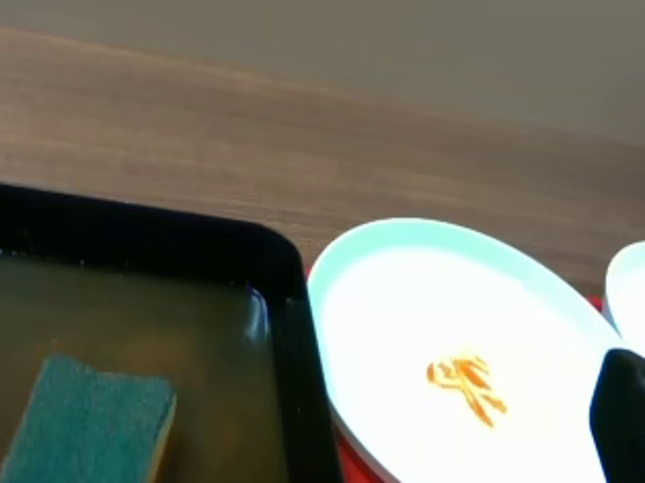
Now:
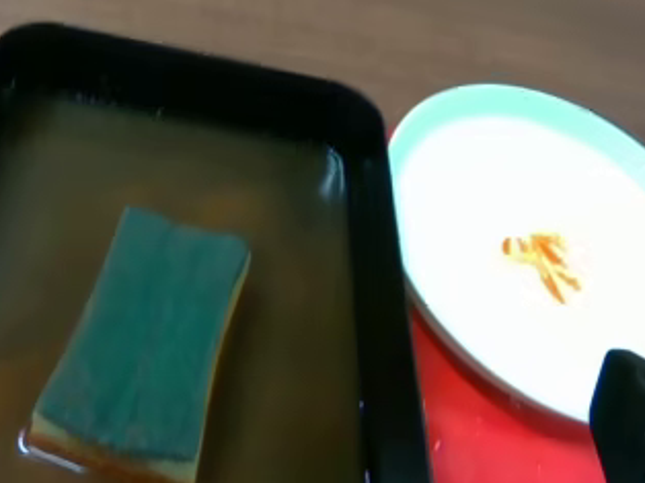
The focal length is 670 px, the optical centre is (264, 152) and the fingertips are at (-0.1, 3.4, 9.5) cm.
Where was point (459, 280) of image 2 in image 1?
[387, 411]
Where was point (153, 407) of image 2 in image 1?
out of view
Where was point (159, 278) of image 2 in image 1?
[81, 428]
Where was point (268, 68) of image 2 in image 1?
[184, 213]
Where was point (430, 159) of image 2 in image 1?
[351, 291]
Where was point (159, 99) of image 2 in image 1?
[81, 251]
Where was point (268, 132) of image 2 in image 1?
[189, 276]
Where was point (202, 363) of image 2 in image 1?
out of view
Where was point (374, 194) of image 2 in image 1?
[298, 330]
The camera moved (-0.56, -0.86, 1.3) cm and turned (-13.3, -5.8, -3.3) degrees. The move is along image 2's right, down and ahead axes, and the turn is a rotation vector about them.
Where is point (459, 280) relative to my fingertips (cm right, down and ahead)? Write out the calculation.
Match in image 1: (387, 411)
Lens distortion: small
Without the rotation = (387, 411) rotated by (13.3, 5.8, 3.3) degrees = (439, 256)
Disparity in y = 256 - 280 = -24 px
Pixels from centre = 256 - 152 = 104 px
Depth = (focal length × move down - pixels from centre × move ahead) / disparity = (670 × (-0.86) - 104 × 1.3) / (-24) = (-576.2 - 135.2) / (-24) = -711.4 / (-24) = 29.6 cm
Right of the camera = (x - centre x) × depth / focal length = (459 - 264) × 29.6 / 670 = 8.6 cm
Down from the camera = (y - centre y) × depth / focal length = (280 - 152) × 29.6 / 670 = 5.7 cm
Offset = (right, down, depth) - fingertips = (8.6, 5.7, 29.6) - (-0.1, 3.4, 9.5) = (8.7, 2.3, 20.1) cm
Between the fingers? no
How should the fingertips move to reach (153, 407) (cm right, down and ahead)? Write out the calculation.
Match in image 1: out of view, so can't triangulate
Depth ≈ 21.2 cm
Right of the camera = (x - centre x) × depth / focal length = (153 - 264) × 21.2 / 670 = -3.5 cm
Down from the camera = (y - centre y) × depth / focal length = (407 - 152) × 21.2 / 670 = 8.1 cm
Offset = (right, down, depth) - fingertips = (-3.5, 8.1, 21.2) - (-0.1, 3.4, 9.5) = (-3.4, 4.7, 11.7) cm
Between the fingers? no
